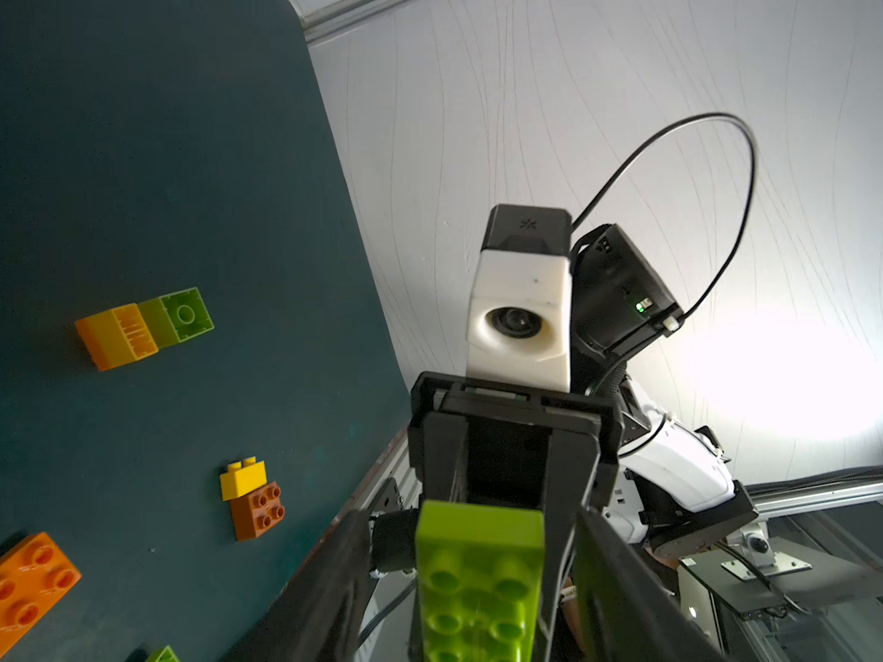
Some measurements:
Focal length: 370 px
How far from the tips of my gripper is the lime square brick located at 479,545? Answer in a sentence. The lime square brick located at 479,545 sits 19 mm from the gripper's fingertips.
